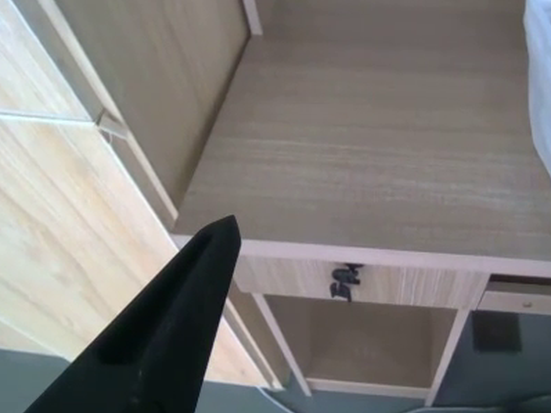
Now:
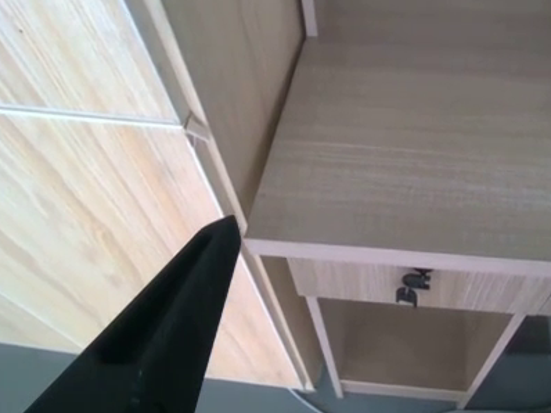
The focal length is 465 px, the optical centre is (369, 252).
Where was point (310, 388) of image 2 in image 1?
[278, 387]
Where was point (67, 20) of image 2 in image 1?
out of view
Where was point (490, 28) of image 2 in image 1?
[435, 25]
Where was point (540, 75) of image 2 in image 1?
[480, 71]
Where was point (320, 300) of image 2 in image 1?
[267, 297]
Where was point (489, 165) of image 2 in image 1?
[420, 160]
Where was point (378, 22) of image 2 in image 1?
[324, 21]
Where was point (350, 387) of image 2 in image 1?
[318, 385]
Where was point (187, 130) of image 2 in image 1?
[100, 127]
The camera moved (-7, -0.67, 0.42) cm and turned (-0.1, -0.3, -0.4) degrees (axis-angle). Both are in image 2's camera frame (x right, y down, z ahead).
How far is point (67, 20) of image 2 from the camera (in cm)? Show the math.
In image 1: out of view, so can't triangulate
Depth ≈ 30.3 cm
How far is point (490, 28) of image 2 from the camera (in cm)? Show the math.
In image 1: (435, 25)
Lens distortion: small
Without the rotation = (435, 25) rotated by (0.1, 0.3, 0.4) degrees = (439, 24)
Parallax in x = 439 - 490 = -51 px
Pixels from centre = 439 - 369 = 70 px
Depth = (focal length · move right - pixels from centre · move ahead) / parallax = (465 · (-7) - 70 · 0.42) / (-51) = (-3255 - 29.4) / (-51) = -3284.4 / (-51) = 64.4 cm
